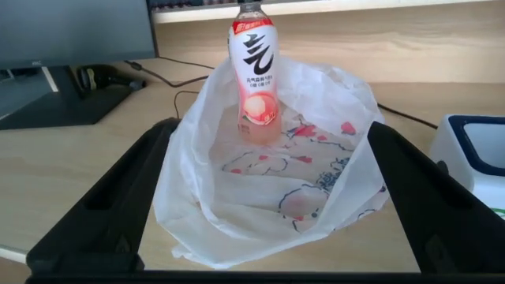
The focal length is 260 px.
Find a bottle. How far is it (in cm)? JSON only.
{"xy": [253, 44], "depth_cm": 31.3}
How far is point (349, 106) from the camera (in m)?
0.384
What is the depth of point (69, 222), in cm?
6.8
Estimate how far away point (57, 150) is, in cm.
44.8
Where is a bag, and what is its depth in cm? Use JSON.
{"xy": [251, 199], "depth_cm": 29.0}
